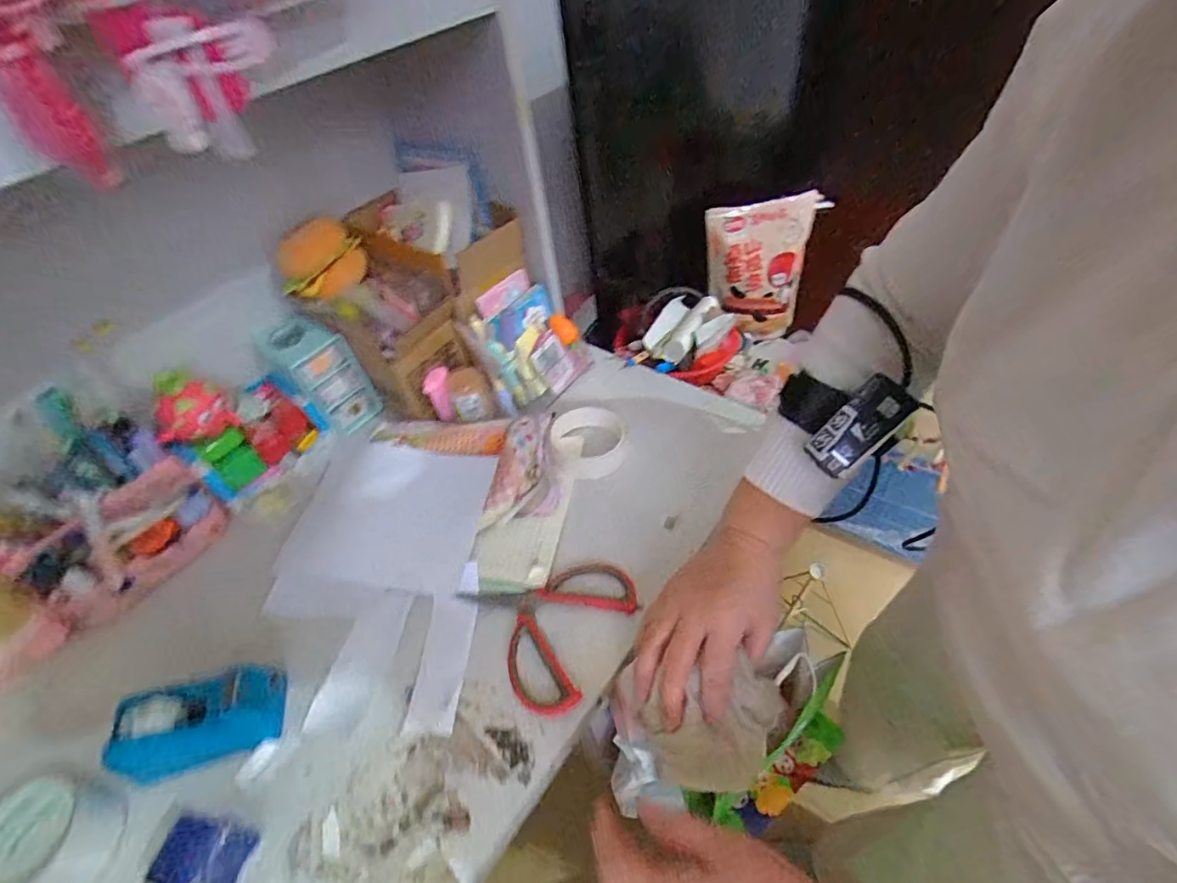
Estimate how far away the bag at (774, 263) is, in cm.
89.8
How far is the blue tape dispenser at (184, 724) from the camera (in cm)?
41.5
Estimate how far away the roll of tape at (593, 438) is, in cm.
58.2
